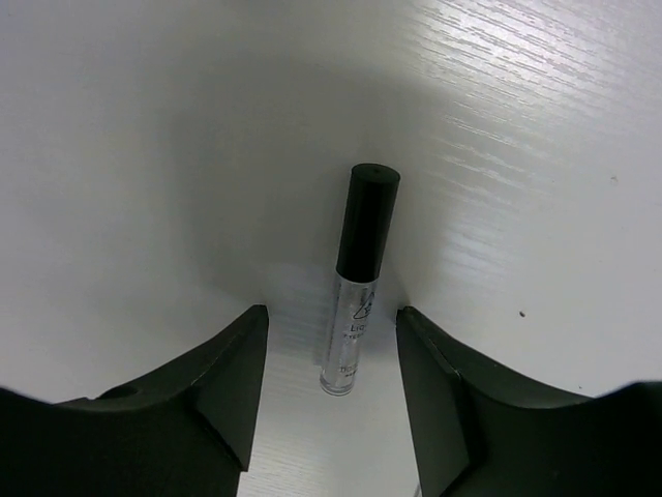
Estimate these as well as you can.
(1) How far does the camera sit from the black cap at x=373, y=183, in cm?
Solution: 11.0 centimetres.
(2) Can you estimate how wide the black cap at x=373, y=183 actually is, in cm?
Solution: Looks like 1.3 centimetres.
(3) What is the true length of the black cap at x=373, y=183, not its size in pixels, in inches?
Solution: 1.4 inches.
